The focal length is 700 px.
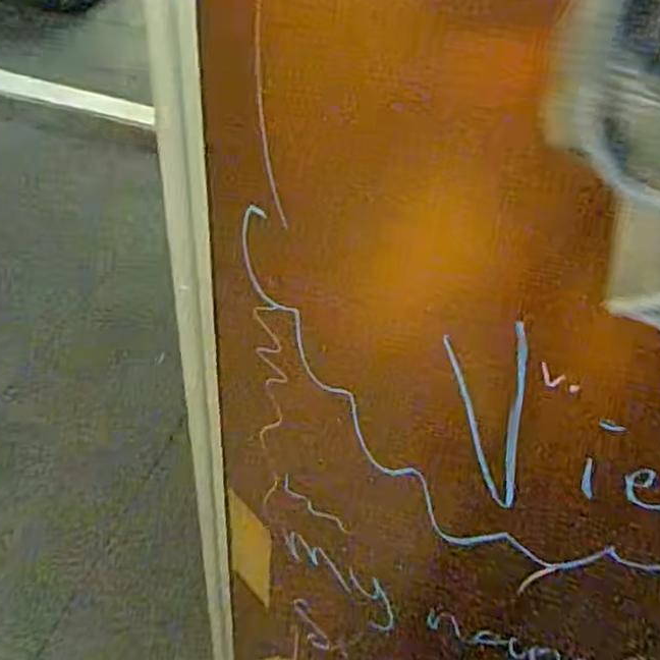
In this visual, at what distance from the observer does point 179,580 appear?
0.60m

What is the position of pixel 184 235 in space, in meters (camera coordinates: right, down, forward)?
(-0.097, -0.063, 0.462)

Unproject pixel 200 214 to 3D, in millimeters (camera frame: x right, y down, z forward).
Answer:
(-82, -73, 435)

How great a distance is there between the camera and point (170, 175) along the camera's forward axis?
43.1 centimetres

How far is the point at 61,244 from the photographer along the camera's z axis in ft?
1.72

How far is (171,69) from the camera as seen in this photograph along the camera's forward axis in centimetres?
37.6

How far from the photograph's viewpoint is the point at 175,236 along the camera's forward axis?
0.47 m

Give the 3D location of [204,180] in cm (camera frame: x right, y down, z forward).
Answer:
(-7.5, -9.0, 41.4)

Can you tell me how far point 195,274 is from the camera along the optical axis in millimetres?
480

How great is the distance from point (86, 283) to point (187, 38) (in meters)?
0.25

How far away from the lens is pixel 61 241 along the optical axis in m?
0.53

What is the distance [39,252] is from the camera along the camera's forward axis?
1.683 ft

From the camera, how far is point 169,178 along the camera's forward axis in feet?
1.42
